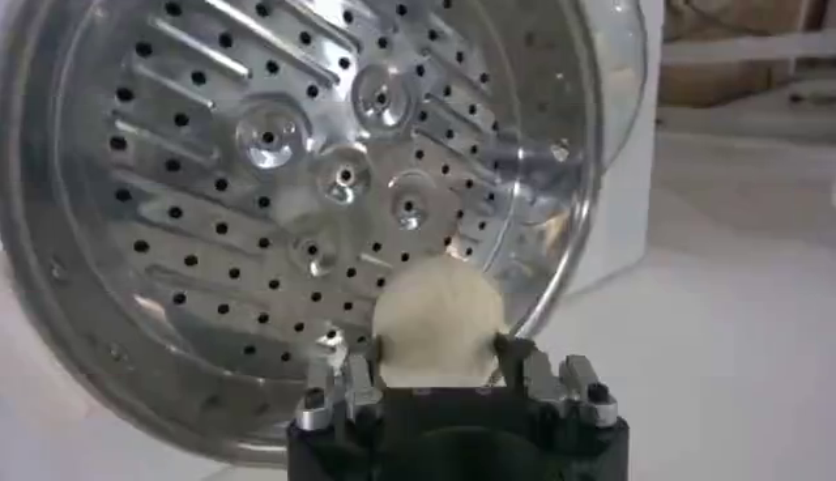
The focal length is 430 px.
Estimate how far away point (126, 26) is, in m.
0.19
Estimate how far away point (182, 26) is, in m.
0.20
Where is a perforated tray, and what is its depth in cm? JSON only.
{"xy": [261, 196], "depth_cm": 24.1}
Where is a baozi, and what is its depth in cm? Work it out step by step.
Location: (438, 324)
Edge pixels: (372, 321), (504, 319)
Size in pixels = √((504 − 372)² + (321 − 319)²) = 132 px
Physical size ≈ 6.5 cm
Depth = focal length × physical size / size in pixels = 430 × 6.5 / 132 = 21.2 cm
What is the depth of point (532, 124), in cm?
30.9
